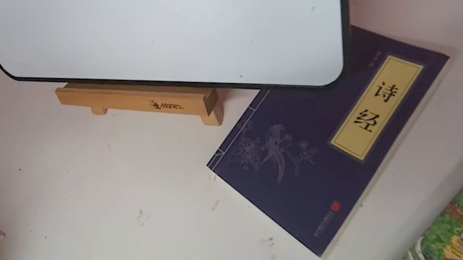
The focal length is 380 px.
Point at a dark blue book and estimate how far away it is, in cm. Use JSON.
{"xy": [306, 146], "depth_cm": 33.0}
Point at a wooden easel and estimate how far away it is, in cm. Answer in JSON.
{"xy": [100, 96], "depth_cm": 40.5}
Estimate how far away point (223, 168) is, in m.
0.355
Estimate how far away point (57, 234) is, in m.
0.412
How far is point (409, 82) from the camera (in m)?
0.314
